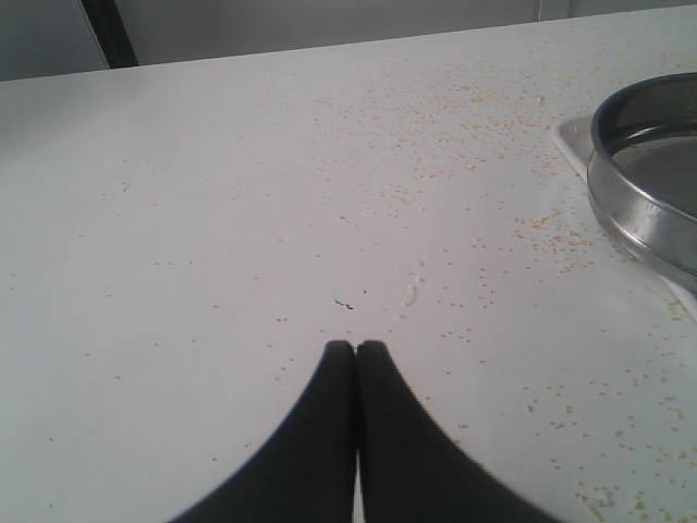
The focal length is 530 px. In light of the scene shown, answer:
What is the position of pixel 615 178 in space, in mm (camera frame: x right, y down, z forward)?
(159, -35, 320)

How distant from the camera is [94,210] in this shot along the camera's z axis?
1.510 ft

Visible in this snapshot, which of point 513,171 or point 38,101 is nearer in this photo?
point 513,171

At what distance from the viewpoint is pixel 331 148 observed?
1.621 feet

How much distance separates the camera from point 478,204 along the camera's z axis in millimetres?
405

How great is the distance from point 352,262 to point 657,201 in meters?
0.18

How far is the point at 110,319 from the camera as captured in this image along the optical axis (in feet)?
1.16

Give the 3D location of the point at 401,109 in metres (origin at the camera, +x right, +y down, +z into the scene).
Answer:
(0.055, -0.128, 0.539)

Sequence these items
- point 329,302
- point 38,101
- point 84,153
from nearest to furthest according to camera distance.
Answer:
point 329,302 → point 84,153 → point 38,101

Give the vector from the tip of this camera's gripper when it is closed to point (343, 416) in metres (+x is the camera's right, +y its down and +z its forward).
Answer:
(-0.002, -0.003, -0.035)

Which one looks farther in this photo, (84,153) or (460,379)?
(84,153)

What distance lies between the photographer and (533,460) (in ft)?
0.82

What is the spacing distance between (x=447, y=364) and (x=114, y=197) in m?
0.33

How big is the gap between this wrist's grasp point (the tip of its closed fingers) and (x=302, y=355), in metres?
0.20

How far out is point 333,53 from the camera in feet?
2.21

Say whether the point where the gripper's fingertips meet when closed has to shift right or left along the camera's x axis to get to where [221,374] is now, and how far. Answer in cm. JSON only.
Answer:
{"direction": "left", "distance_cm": 7.3}

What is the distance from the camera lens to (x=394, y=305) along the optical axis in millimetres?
335

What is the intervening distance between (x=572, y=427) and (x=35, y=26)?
138.7cm

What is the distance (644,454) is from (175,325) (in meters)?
0.27

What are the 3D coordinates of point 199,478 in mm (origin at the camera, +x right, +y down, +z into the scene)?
(-71, 117, 261)

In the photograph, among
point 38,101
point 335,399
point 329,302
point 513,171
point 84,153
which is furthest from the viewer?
point 38,101

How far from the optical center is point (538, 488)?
23.9 cm

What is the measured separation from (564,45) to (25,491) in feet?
2.07

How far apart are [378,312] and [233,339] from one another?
0.297 feet

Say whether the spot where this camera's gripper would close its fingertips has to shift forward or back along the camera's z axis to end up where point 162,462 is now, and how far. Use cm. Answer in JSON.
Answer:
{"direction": "forward", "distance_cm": 15.0}

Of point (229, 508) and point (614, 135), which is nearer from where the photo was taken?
point (229, 508)

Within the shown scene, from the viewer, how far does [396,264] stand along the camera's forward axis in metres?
0.36
